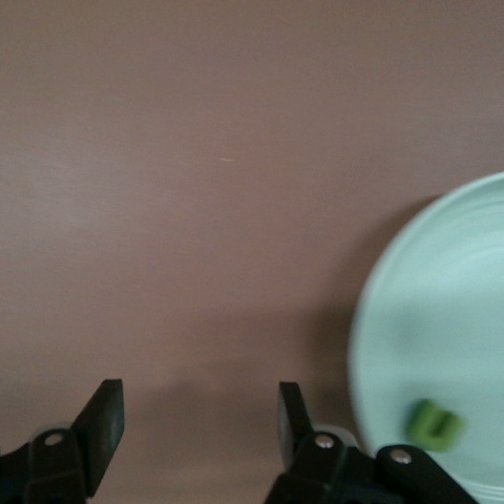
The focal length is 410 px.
What lateral correction lines the TCP up with the green plate located at <459, 324> in centimeters? Digits only. Count right as positive.
+14.0

Teleop check — nudging the hand 4 cm forward, would it still be short of the green plate located at <459, 324>? Return a boolean.
True

which way in the cam pic up or down so the jaws face the green plate located at <459, 324>
up

